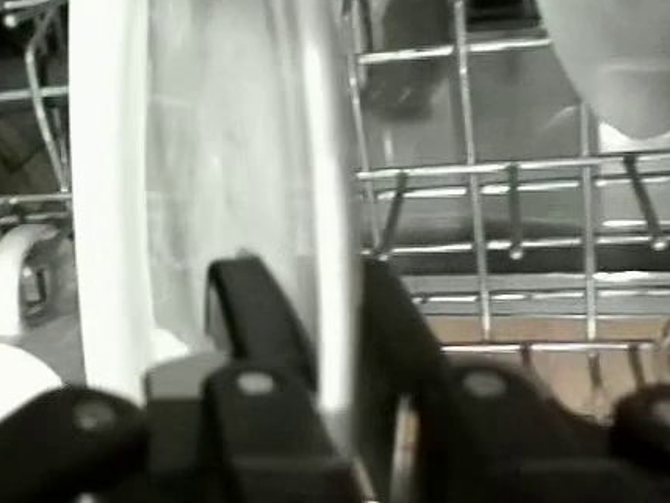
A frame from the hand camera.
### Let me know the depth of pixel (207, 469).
Close to 0.121 metres.

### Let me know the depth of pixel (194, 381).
Close to 0.145 metres.

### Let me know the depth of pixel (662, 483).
Close to 0.126 metres.

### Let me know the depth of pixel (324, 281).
Close to 0.147 metres.

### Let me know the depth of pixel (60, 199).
Close to 0.490 metres.

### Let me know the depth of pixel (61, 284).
Close to 0.481 metres.

